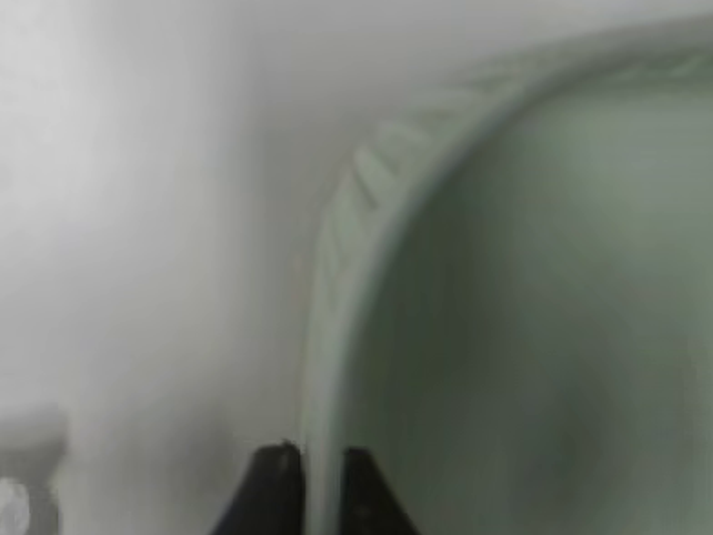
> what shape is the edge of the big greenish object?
its edge curves round like part of a circle or a rounded corner.
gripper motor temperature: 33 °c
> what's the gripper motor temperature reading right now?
the gripper motor is at 33 °c.
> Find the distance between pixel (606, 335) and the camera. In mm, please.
177
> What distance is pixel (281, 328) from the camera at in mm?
176
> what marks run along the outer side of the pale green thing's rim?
slanted ridges or slots
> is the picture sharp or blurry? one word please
blurry
